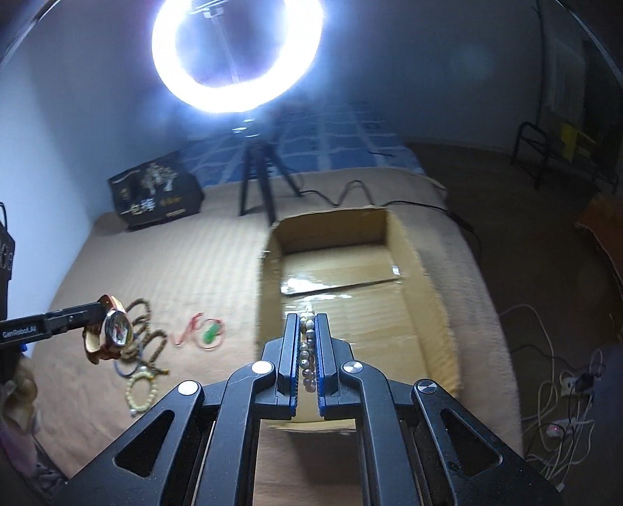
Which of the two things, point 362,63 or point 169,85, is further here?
point 362,63

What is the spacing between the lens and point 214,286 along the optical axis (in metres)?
0.35

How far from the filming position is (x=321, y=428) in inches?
5.89

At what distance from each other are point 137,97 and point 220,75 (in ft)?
2.77

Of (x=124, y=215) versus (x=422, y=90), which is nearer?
(x=124, y=215)

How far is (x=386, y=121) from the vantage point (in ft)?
2.84

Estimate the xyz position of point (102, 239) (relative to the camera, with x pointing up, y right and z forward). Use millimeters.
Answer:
(57, -594, 510)

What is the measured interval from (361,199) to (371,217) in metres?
0.13

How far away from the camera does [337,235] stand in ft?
1.14

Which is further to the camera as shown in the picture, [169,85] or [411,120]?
[411,120]

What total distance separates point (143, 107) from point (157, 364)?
106.2 cm

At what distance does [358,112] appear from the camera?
3.259ft

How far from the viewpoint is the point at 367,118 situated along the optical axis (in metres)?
0.90

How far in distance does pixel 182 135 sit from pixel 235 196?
32.57 inches

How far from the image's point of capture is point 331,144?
0.70 meters

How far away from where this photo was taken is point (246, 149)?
35.1cm

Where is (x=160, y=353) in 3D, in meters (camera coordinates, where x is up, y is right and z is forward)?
(-0.132, -0.205, 0.272)

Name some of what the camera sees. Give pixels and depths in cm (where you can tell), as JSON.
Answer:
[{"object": "open cardboard box", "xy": [432, 311], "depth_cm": 21.8}, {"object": "ring light", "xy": [237, 54]}]
